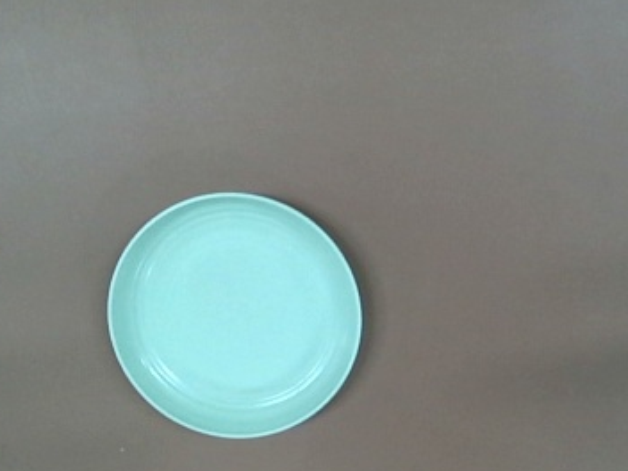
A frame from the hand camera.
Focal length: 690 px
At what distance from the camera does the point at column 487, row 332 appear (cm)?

55.4 centimetres

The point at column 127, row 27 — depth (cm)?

53.9 centimetres

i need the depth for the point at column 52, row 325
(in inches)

22.8 inches

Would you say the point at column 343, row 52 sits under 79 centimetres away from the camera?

yes

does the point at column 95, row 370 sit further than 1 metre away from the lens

no

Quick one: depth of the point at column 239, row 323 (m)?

0.562 metres

